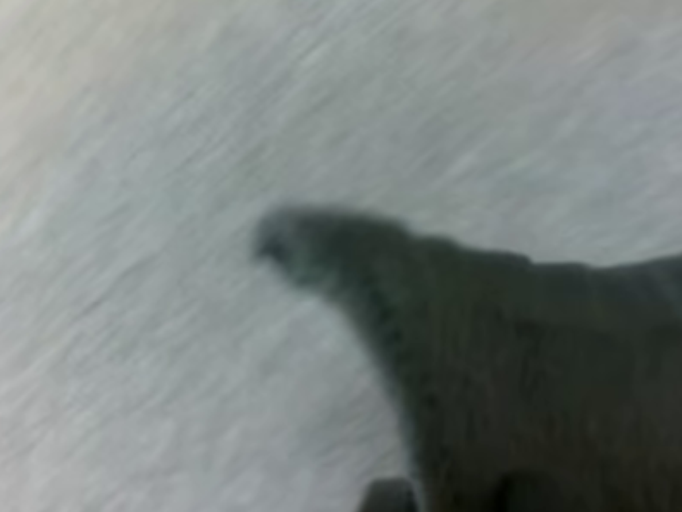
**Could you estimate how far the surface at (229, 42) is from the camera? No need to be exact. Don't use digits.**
Three hundred twenty-two millimetres.

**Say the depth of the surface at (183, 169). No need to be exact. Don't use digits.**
Three hundred six millimetres.

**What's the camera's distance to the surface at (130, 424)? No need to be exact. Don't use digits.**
Two hundred seventy-four millimetres.

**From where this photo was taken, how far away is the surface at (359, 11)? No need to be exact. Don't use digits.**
Three hundred eleven millimetres.

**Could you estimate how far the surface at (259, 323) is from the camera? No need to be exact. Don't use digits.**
Two hundred seventy-five millimetres.

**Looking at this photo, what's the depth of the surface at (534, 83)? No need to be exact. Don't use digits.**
Two hundred seventy-nine millimetres.

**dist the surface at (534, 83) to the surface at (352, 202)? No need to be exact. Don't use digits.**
Fifty-eight millimetres.

